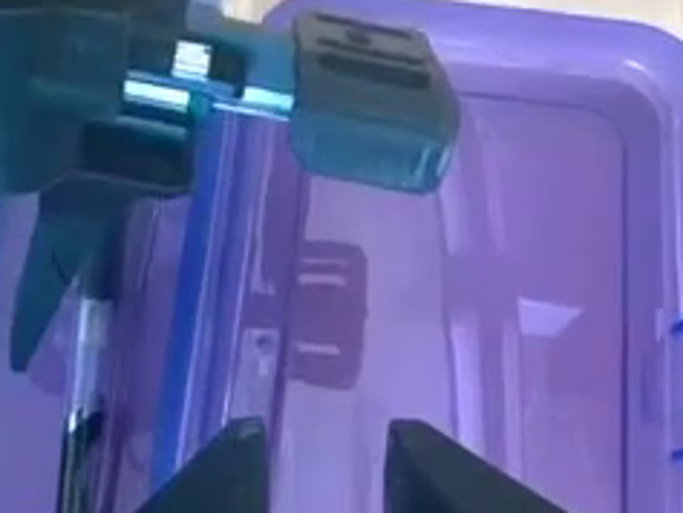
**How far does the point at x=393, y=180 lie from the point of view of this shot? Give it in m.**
It's roughly 0.178 m from the lens.

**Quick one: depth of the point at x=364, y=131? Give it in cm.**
The depth is 17.2 cm.

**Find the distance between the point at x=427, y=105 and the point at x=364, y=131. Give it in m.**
About 0.013 m.

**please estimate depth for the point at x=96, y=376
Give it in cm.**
Looks like 27.1 cm.

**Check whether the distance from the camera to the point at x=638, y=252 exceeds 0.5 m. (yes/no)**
no

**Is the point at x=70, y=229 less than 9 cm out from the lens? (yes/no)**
no

